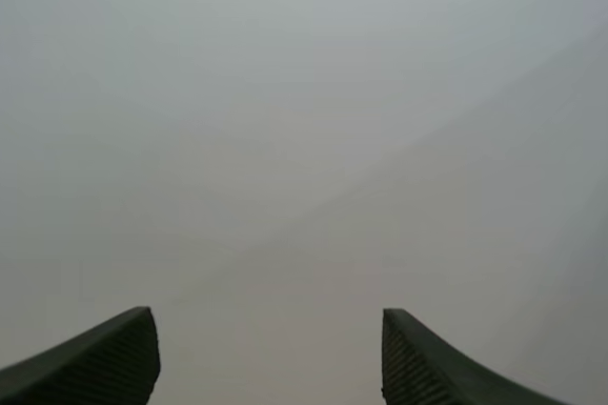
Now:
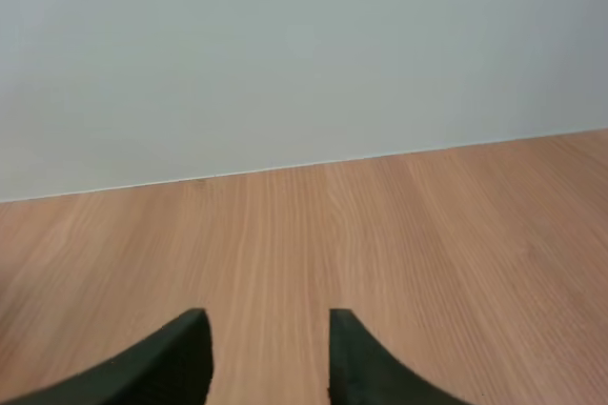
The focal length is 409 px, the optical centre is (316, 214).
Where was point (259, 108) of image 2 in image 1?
out of view
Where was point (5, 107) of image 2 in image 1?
out of view
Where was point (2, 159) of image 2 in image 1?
out of view
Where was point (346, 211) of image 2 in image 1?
out of view
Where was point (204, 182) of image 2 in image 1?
out of view
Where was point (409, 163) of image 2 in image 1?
out of view
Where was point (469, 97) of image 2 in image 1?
out of view
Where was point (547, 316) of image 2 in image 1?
out of view
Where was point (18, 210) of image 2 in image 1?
out of view
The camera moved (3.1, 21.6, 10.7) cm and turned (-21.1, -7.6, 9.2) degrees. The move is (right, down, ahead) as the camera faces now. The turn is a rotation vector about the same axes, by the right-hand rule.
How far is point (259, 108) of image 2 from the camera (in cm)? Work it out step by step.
Match in image 1: out of view, so can't triangulate
Depth ≈ 39.4 cm
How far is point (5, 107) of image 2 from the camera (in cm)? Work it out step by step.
Match in image 1: out of view, so can't triangulate
Depth ≈ 37.8 cm
